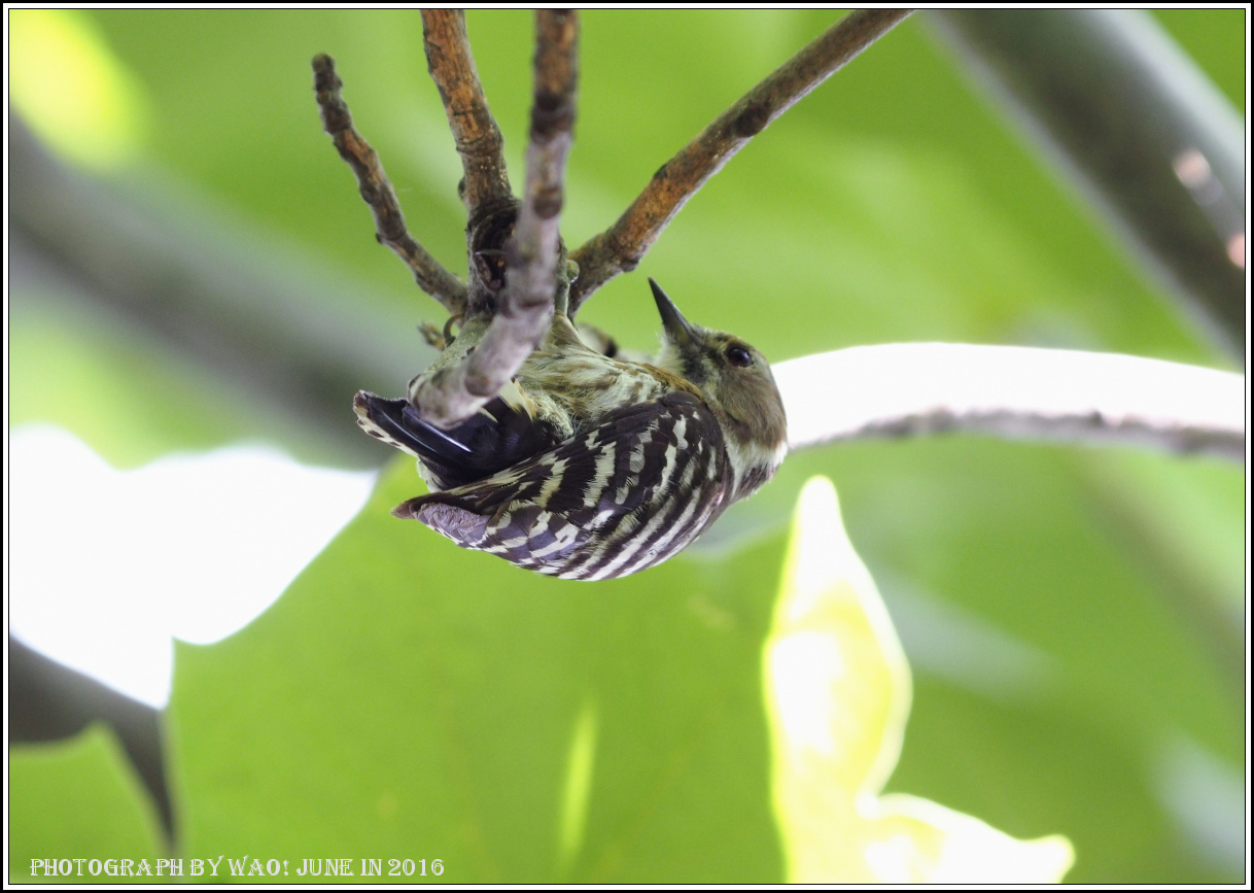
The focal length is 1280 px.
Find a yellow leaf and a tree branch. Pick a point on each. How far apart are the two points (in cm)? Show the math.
Yellow leaf: pixel (861, 733), depth ~ 33.9 cm
Tree branch: pixel (1013, 397), depth ~ 35.1 cm
Offset in the image plane ~ 10.0 cm
Depth offset = 35.1 - 33.9 = 1.2 cm
Straight-line distance = sqrt(offset in the image plane**2 + depth offset**2) = sqrt(10.0**2 + 1.2**2) = 10.1 cm
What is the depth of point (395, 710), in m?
0.332
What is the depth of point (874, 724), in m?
0.338
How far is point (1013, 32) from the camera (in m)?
0.350
